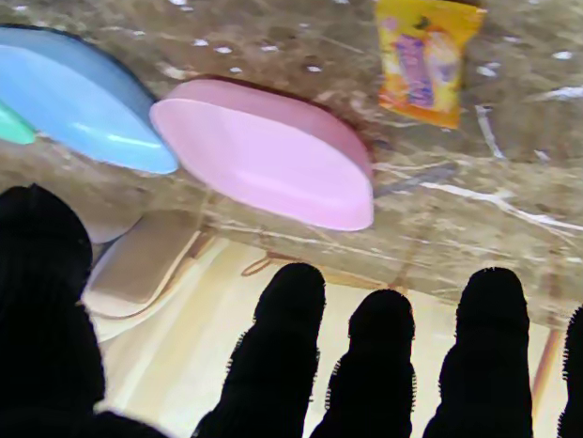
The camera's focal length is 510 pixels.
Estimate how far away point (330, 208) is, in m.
0.353
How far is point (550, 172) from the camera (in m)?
0.253
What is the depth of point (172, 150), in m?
0.337
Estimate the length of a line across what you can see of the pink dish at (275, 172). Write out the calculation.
Actual size: about 13.1 cm
Opposite edges: (150, 115), (370, 182)
Apparent size = sqrt((370 - 150)^2 + (182 - 115)^2) = 230 px
